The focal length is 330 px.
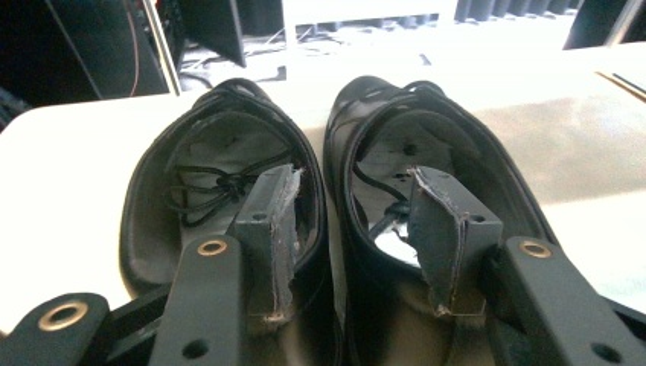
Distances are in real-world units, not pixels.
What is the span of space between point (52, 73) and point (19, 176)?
41.58 inches

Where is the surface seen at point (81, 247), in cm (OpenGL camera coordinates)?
(-17.2, -4.6, -23.4)

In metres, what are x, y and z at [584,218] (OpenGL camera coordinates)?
(0.189, -0.026, -0.237)

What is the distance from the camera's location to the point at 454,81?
1.250 feet

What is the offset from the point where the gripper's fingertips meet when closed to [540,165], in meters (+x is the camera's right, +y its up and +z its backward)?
(0.174, 0.023, -0.164)

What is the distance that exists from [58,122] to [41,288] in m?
0.214

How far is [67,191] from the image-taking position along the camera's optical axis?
10.83 inches

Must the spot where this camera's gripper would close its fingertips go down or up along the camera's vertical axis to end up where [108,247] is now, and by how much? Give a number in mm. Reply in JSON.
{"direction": "down", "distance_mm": 38}

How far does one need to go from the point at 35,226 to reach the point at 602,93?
54.5 cm

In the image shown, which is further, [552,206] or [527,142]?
[527,142]

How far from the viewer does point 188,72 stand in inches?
59.36

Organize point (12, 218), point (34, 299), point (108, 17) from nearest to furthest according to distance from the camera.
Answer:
point (34, 299), point (12, 218), point (108, 17)

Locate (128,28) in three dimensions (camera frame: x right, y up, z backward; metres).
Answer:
(-0.617, 0.492, -1.041)

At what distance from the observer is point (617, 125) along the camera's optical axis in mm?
314

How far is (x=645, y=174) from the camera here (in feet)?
0.874

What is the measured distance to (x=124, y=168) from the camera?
29.3 cm

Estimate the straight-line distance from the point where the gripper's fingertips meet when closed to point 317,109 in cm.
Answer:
24.9

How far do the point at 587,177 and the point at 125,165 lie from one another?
0.393m

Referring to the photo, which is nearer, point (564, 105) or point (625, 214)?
point (625, 214)

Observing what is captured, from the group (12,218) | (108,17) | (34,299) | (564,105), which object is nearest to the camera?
(34,299)

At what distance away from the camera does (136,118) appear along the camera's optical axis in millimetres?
350

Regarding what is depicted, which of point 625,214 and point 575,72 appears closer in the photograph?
point 625,214

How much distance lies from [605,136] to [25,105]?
150.4 cm

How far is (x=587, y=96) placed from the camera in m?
0.351

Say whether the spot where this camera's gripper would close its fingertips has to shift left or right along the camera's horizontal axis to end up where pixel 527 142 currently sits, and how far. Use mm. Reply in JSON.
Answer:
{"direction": "right", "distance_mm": 177}

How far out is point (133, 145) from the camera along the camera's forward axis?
0.316 m

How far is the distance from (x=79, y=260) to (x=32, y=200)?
0.090 m
